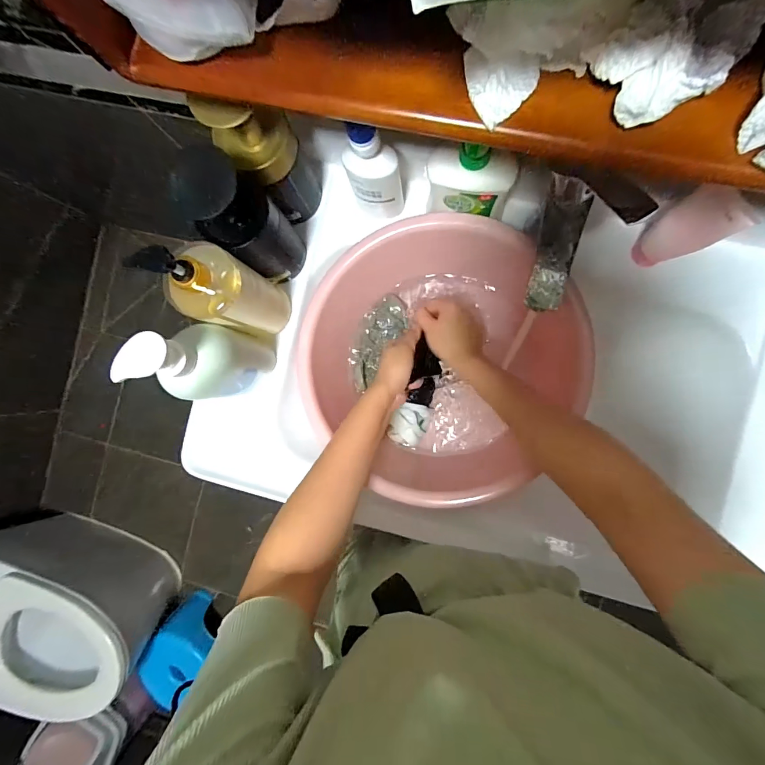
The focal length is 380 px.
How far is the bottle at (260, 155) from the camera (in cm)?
43.0
